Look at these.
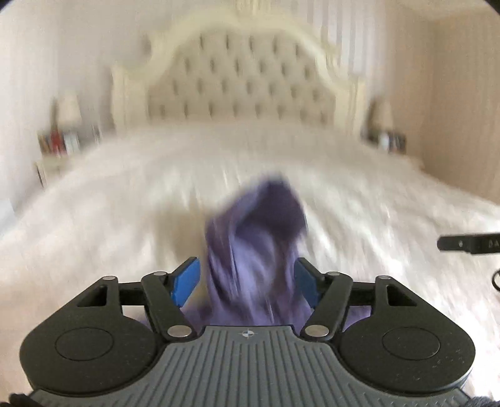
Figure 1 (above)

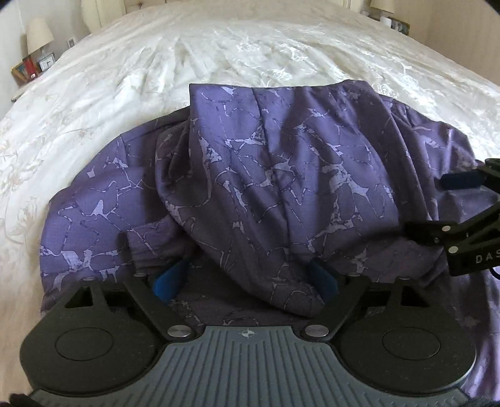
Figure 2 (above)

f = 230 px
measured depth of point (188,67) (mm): 330
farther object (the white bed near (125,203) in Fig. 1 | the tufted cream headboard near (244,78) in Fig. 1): tufted cream headboard
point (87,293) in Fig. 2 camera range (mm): 73
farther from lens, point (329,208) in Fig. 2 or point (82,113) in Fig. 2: point (82,113) in Fig. 2
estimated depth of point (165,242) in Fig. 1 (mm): 426
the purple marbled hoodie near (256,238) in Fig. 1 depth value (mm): 433
